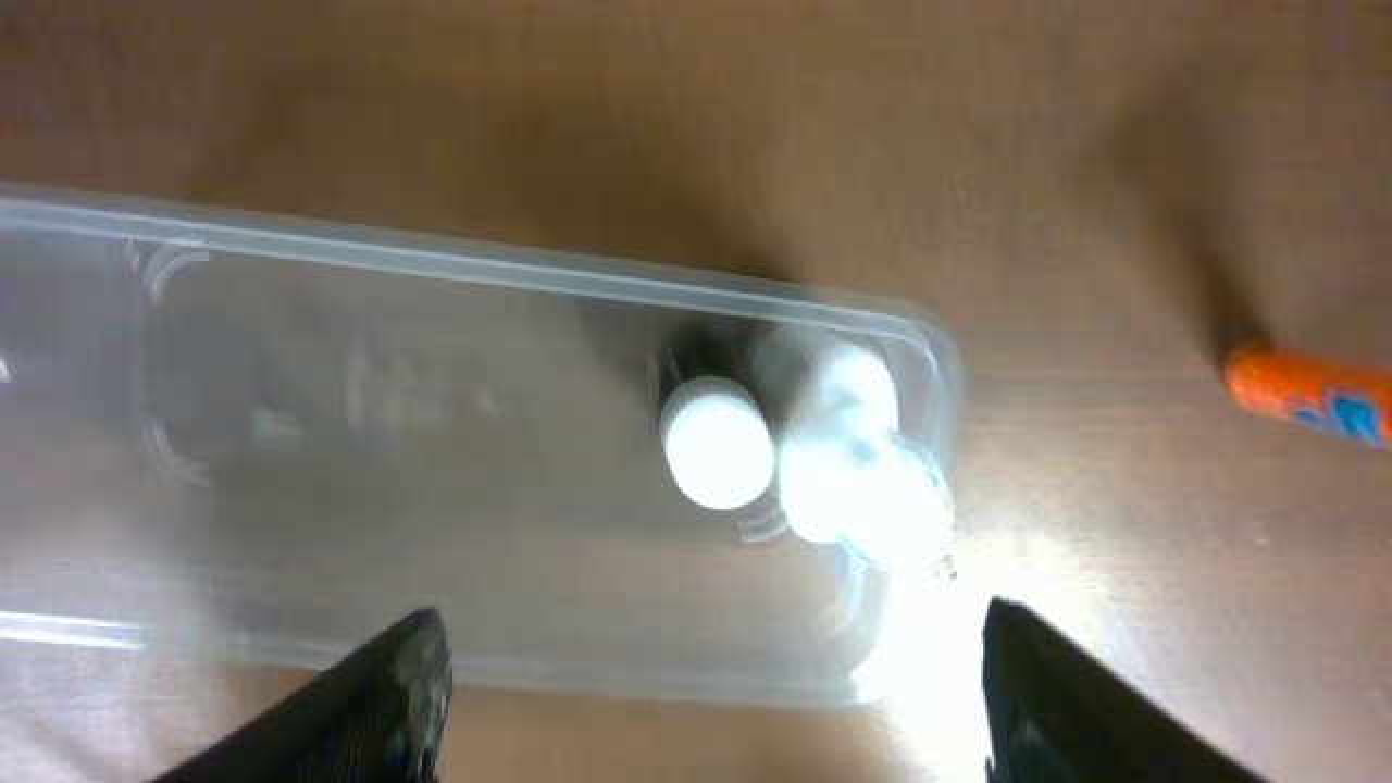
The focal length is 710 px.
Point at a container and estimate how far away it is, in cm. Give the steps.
Location: (331, 409)
Edge pixels: (441, 613), (486, 244)
Apparent size = √((486 − 441)² + (613 − 244)²) = 372 px
True size ≈ 17.1 cm
Depth = focal length × true size / apparent size = 710 × 17.1 / 372 = 32.6 cm
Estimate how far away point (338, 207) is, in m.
0.285
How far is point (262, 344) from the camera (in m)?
0.295
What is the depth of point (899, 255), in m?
0.302
